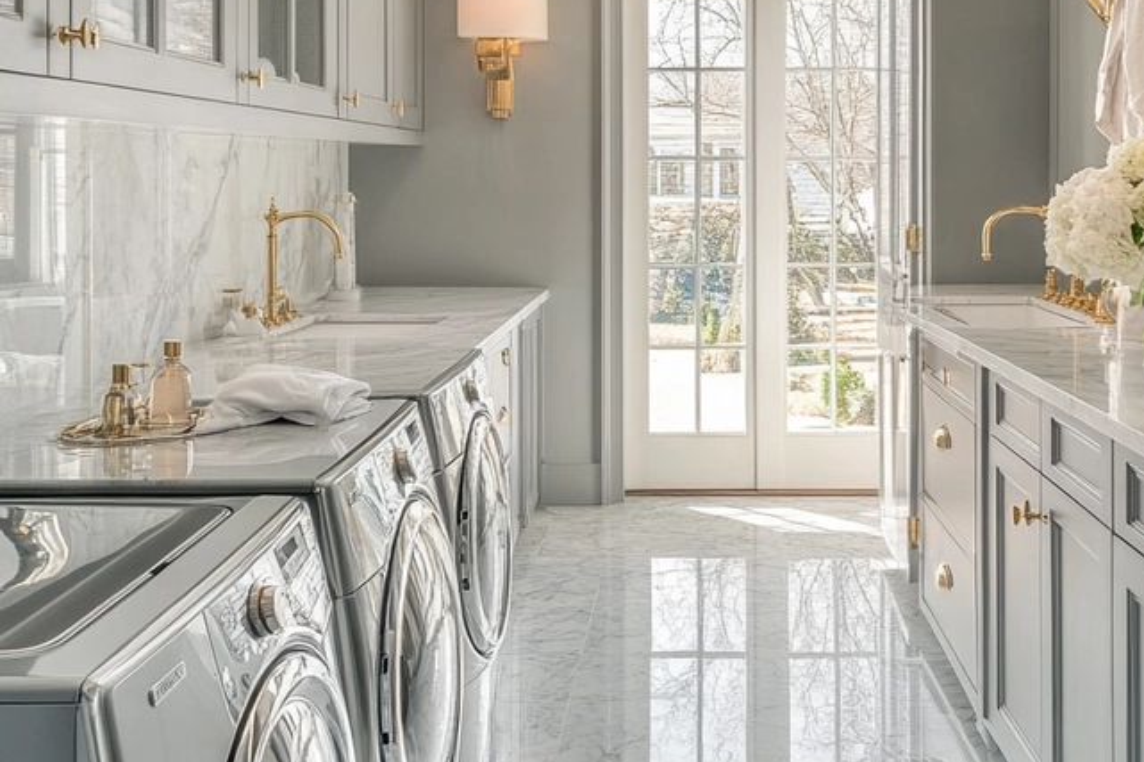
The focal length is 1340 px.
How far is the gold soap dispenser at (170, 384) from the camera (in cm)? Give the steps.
Edge pixels: (170, 340), (170, 428)
Real size ≈ 13.1 cm
Apparent size = 428 - 340 = 88 px
Distance from the camera = focal length · real size / apparent size = 1340 · 13.1 / 88 = 199.5 cm
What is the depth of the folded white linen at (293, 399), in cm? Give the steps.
Edge pixels: (205, 408), (370, 400)
Real size ≈ 24.6 cm
Apparent size = √((370 - 205)² + (408 - 400)²) = 165 px
Distance from the camera = focal length · real size / apparent size = 1340 · 24.6 / 165 = 199.8 cm
